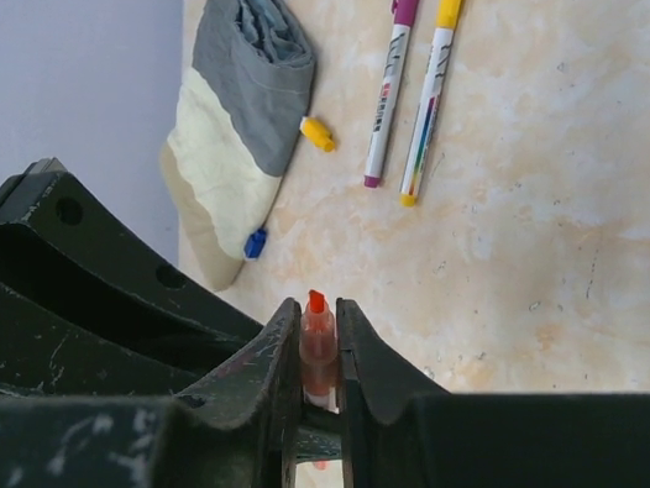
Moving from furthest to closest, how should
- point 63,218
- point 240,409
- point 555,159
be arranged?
point 555,159 > point 63,218 > point 240,409

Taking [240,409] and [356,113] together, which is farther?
[356,113]

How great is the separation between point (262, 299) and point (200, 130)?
7.45 inches

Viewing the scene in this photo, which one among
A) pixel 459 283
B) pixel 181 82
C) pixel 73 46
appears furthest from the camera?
pixel 181 82

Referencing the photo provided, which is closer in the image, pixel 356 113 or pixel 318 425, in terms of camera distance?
pixel 318 425

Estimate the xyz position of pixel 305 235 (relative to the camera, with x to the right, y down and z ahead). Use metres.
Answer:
(-0.016, -0.007, 0.401)

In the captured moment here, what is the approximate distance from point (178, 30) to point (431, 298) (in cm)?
64.7

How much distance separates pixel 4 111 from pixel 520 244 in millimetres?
680

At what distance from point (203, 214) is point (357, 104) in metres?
0.25

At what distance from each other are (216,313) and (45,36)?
2.237ft

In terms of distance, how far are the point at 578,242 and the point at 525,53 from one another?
0.305ft

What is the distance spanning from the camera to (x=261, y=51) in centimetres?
39.5

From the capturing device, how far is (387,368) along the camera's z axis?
91 mm

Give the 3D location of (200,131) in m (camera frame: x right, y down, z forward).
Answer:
(-0.130, -0.118, 0.508)

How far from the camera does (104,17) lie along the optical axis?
0.69 metres

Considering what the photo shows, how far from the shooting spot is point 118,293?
132 millimetres

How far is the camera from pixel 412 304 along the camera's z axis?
29.5 cm

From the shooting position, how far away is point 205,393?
79 mm

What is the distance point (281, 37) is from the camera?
0.40 meters

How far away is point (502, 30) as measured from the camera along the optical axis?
0.24 metres

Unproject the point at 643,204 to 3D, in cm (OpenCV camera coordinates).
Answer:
(12.3, -1.5, 18.3)

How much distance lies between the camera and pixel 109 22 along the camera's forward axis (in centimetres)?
69.0

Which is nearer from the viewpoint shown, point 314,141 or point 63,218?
point 63,218
